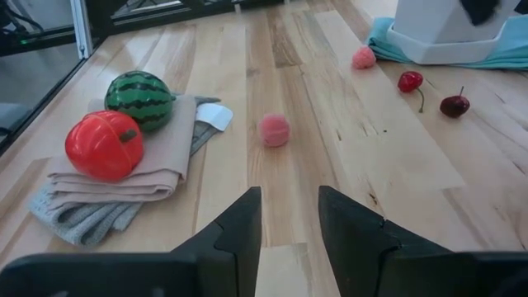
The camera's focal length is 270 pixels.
Operator: How much further along its pointing direction must the tool tip go to reach the level of the striped green melon, in millimetres?
Robot: 150
Operator: How much further along its pointing direction must the tool tip go to reach the level of the red tomato located at (x=103, y=139), in millimetres?
Robot: 103
Operator: How much further along its pointing direction must the tool tip go to reach the level of the cloth located at (x=508, y=57), in millimetres?
Robot: 219
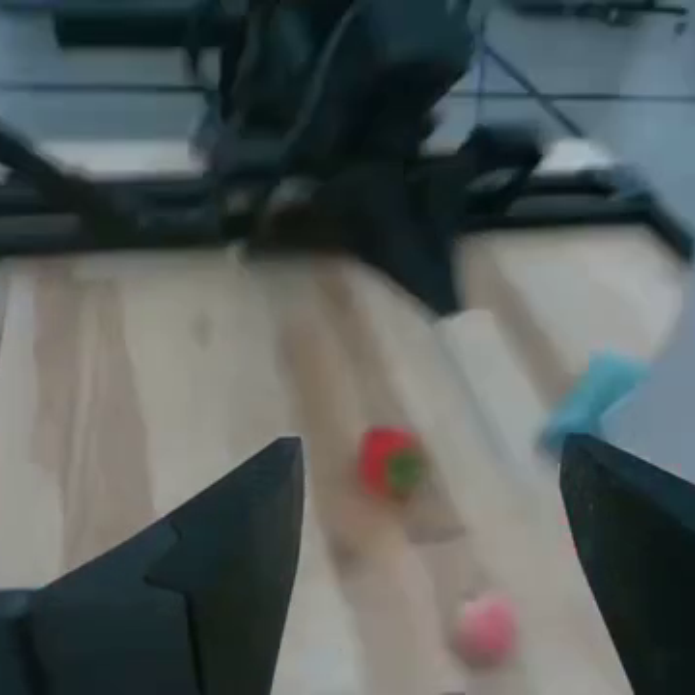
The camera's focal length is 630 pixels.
Operator: How much further along its pointing direction must the tool tip go to reach the level of the red strawberry, in millimetres?
Robot: 210
Operator: How much further along its pointing direction must the tool tip go to reach the level of the teal cloth located at (x=611, y=379), in millimetres?
Robot: 313
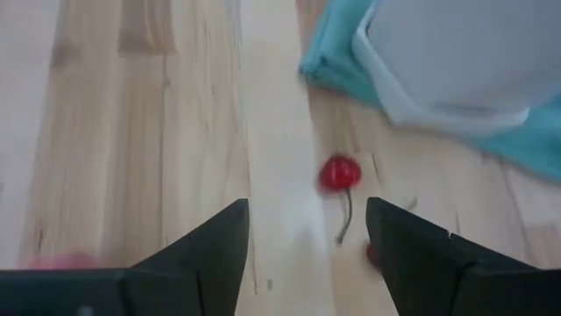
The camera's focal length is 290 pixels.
Operator: How much further along its pointing direction must the tool tip go to reach the level of the teal cloth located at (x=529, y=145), in millimetres?
Robot: 84
Operator: How much further along its pointing direction must the tool tip go to reach the level of the thin stem, in millimetres?
Robot: 50
